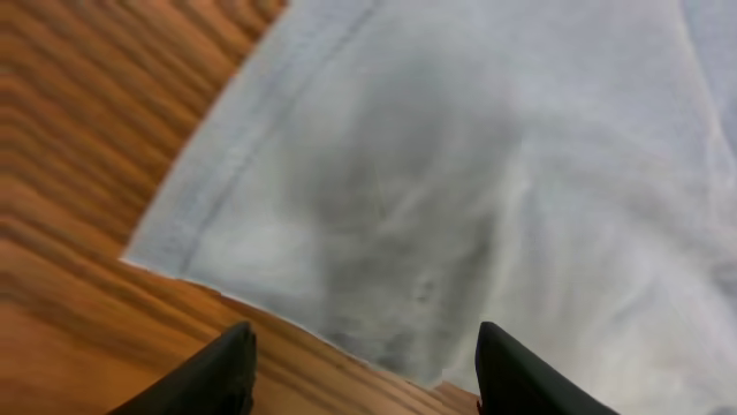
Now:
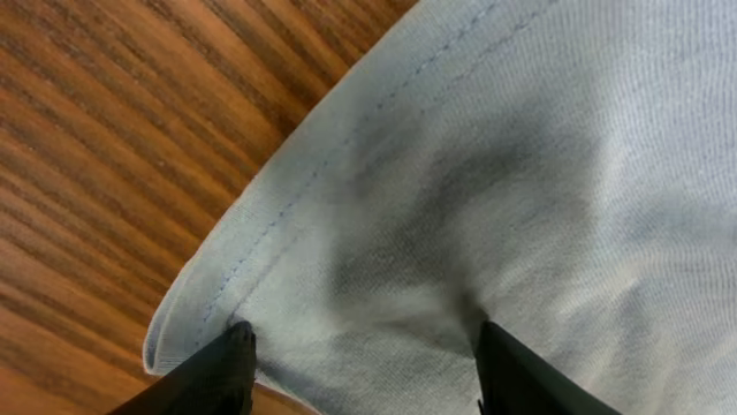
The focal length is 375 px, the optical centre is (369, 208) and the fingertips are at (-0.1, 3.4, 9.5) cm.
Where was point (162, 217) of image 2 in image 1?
[143, 144]
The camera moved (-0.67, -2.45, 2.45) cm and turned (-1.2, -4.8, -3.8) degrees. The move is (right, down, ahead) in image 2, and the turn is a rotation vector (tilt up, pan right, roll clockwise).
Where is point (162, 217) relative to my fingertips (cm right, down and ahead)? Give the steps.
Same point in image 1: (143, 144)
Lens distortion: small
Corrected for the turn = (143, 144) rotated by (1.2, 4.8, 3.8) degrees = (188, 126)
Parallax in y = 126 - 217 = -91 px
Pixels from centre = 126 - 208 = -82 px
Depth = (focal length * move down - pixels from centre * move ahead) / parallax = (375 * (-2.45) - (-82) * 2.45) / (-91) = (-918.75 - (-200.9)) / (-91) = -717.85 / (-91) = 7.9 cm
Right of the camera = (x - centre x) * depth / focal length = (162 - 369) * 7.9 / 375 = -4.4 cm
Down from the camera = (y - centre y) * depth / focal length = (217 - 208) * 7.9 / 375 = 0.2 cm
From the fingertips = (right, down, depth) - fingertips = (-4.4, 0.2, 7.9) - (-0.1, 3.4, 9.5) = (-4.3, -3.2, -1.6) cm
If I closed now, would that point be between the fingertips? no
